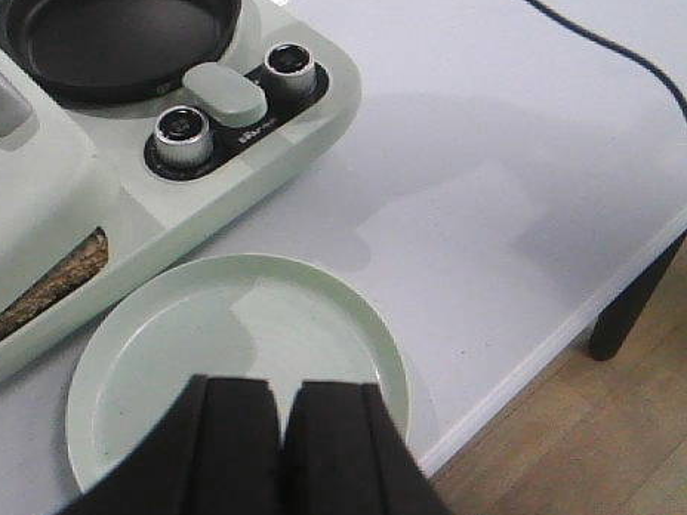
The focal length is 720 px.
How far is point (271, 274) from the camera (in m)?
0.440
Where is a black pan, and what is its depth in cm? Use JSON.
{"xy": [105, 22], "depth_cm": 51.3}
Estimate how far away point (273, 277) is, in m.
0.441
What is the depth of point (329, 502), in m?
0.081
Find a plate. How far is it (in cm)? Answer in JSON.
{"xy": [258, 315], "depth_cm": 43.3}
